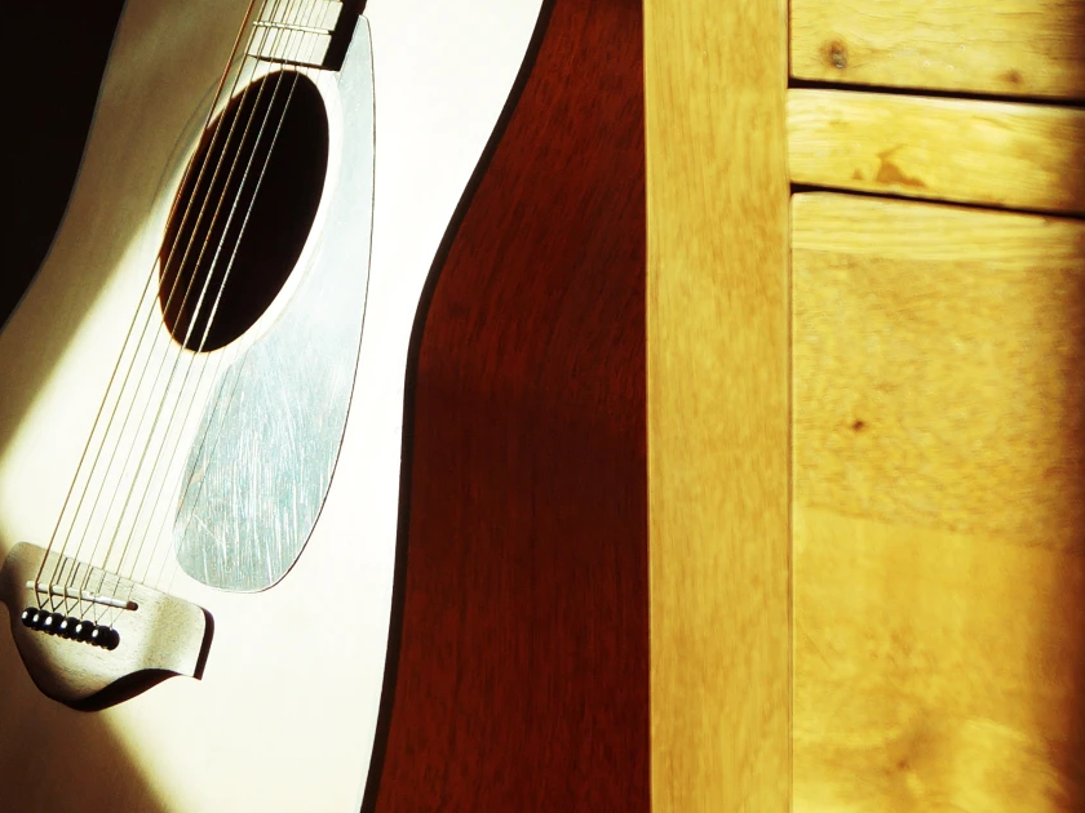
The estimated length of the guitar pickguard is 21.1 cm.
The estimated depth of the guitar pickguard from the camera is 102.9 cm.
